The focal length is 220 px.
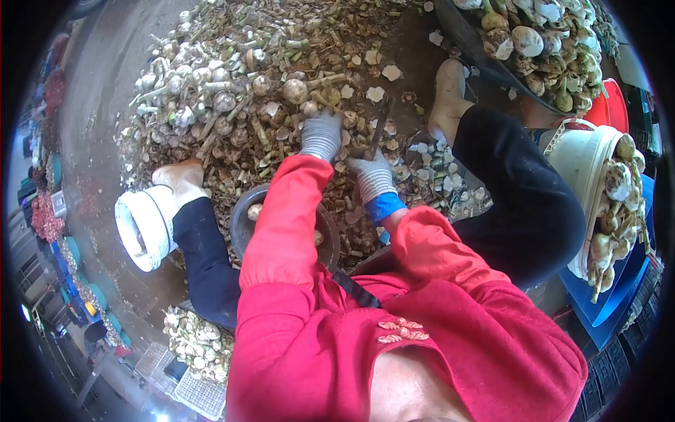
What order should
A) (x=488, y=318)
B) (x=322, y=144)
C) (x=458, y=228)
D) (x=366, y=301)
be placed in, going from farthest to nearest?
(x=322, y=144), (x=458, y=228), (x=366, y=301), (x=488, y=318)

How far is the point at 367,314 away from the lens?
9.64 inches

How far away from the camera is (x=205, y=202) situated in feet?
1.837

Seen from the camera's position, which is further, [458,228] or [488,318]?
[458,228]

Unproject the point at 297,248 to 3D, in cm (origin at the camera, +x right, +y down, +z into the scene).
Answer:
(-5.5, 5.1, 27.5)

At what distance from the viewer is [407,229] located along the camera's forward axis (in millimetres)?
341

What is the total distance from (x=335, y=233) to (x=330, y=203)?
0.295 ft

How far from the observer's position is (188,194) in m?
0.543

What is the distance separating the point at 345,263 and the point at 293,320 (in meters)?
0.493

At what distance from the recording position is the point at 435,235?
312 mm

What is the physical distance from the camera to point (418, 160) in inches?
22.10

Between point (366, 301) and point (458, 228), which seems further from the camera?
point (458, 228)

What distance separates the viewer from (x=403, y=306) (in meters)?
0.244

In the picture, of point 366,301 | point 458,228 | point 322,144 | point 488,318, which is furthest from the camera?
point 322,144

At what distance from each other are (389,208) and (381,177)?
57 mm

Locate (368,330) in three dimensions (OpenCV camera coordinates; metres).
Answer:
(0.032, 0.135, 0.213)

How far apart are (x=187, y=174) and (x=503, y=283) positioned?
80.6 cm

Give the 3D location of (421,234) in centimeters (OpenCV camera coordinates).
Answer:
(12.9, 4.0, 32.4)

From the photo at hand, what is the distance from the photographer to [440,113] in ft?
1.425

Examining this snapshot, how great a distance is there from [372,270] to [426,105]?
0.454 m

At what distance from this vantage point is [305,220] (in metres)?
0.319

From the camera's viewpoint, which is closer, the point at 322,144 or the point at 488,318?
the point at 488,318

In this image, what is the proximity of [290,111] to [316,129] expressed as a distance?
0.545 feet
